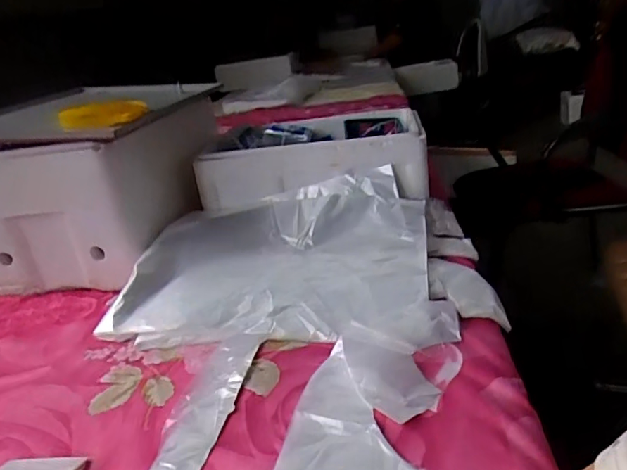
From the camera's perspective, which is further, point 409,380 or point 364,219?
point 364,219

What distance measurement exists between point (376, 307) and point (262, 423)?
0.204 m

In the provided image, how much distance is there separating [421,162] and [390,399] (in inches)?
18.00

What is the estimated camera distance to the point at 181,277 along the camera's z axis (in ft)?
2.336

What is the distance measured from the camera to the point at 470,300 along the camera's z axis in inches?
25.38

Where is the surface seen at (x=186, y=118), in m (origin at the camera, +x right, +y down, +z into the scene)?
(-0.214, -0.196, 0.873)

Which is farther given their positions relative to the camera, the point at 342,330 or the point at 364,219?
the point at 364,219

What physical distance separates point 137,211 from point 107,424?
35.0cm

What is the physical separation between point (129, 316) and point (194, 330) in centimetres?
9.9

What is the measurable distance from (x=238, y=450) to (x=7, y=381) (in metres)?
0.325

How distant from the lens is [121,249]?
0.778 meters

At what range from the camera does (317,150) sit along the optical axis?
2.730ft

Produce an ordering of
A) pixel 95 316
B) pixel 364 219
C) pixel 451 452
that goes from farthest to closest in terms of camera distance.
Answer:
1. pixel 364 219
2. pixel 95 316
3. pixel 451 452

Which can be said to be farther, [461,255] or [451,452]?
[461,255]

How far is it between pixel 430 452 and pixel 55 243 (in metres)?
0.594

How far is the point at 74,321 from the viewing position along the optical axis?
72.1cm

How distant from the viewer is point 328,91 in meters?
2.627

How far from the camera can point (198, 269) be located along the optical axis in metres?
0.723

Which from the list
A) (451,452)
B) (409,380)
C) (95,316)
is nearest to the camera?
(451,452)

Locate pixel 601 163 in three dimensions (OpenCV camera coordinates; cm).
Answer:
(92.6, -23.0, 166.5)

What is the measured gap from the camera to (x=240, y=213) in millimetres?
841

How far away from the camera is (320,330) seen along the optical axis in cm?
62.5

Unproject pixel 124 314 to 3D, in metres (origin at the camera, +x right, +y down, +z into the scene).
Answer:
(-0.247, 0.104, 0.678)
